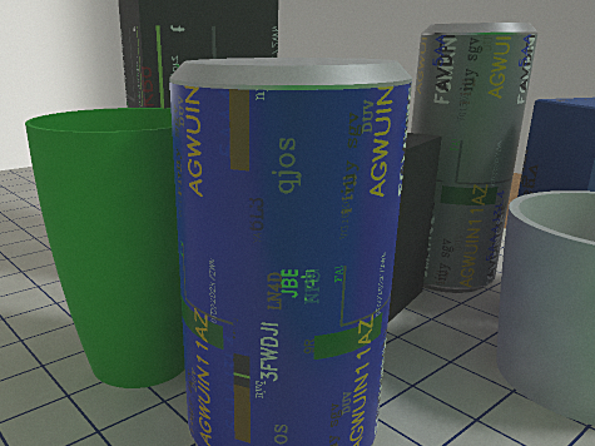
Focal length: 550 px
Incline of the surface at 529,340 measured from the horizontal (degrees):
85
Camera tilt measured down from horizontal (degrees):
18
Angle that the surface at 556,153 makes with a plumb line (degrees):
0
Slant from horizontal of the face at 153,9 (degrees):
90
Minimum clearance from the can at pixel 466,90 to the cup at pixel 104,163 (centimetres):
12
